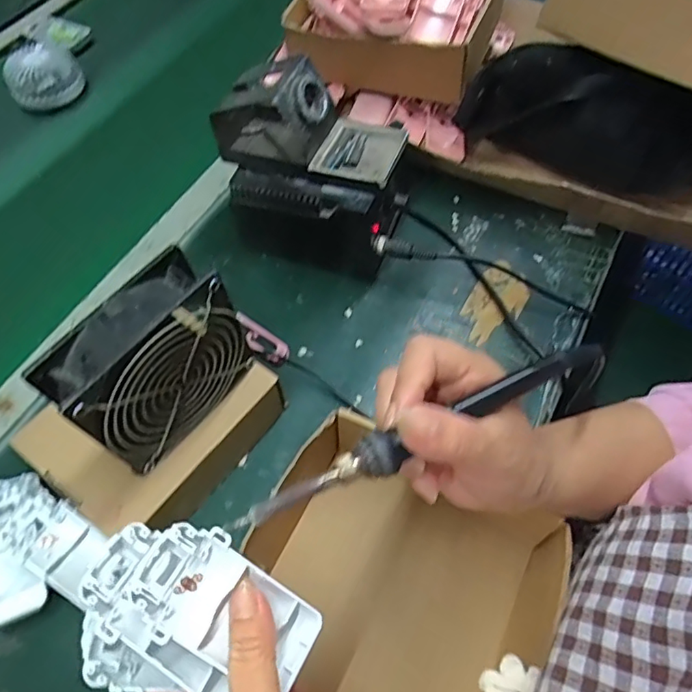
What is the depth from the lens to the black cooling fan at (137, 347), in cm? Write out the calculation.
Edge pixels: (67, 419), (218, 275)
True span across the view ≈ 14.0 cm
Span in pixels = sqrt((218 - 67)^2 + (419 - 275)^2) = 209 px
Focal length ≈ 550 px
Distance = focal length * true span / span in pixels = 550 * 14.0 / 209 = 36.8 cm
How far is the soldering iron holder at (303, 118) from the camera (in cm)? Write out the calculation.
Edge pixels: (211, 112), (406, 142)
True span across the view ≈ 17.3 cm
Span in pixels = sqrt((406 - 211)^2 + (142 - 112)^2) = 197 px
Distance = focal length * true span / span in pixels = 550 * 17.3 / 197 = 48.3 cm
